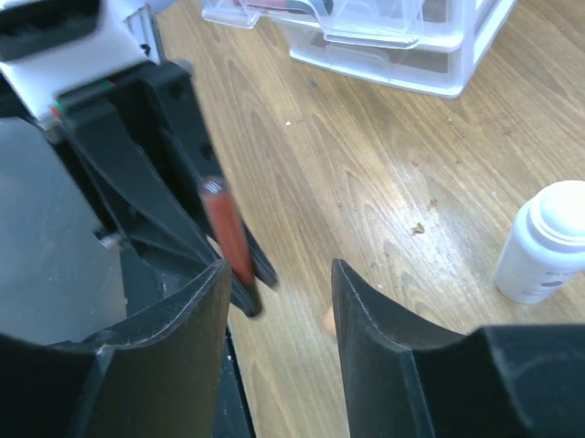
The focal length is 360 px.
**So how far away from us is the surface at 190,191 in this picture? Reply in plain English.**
The surface at 190,191 sits about 19.1 cm away.

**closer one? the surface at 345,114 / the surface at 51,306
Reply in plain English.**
Closer: the surface at 345,114

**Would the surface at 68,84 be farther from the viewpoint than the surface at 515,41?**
No

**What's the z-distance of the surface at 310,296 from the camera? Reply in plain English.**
Roughly 35.8 cm.

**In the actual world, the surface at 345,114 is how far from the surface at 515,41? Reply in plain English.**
Straight line: 19.0 cm.

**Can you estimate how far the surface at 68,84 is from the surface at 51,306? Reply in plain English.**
My estimate is 45.0 cm.

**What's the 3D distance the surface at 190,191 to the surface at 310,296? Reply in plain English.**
~20.3 cm

